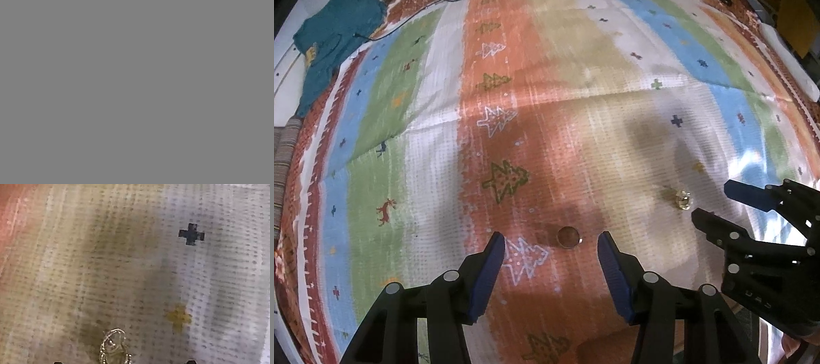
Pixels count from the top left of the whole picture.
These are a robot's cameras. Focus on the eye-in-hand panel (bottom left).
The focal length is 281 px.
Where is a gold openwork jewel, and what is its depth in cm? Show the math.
Location: (115, 351)
Opposite edges: (98, 357), (128, 347)
Span in pixels = sqrt((128 - 98)**2 + (357 - 347)**2) = 32 px
Physical span ~ 1.7 cm
Distance from the camera = focal length * physical span / span in pixels = 281 * 1.7 / 32 = 14.9 cm
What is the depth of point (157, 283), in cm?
16.3
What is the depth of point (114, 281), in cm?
16.6
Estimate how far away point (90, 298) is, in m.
0.164
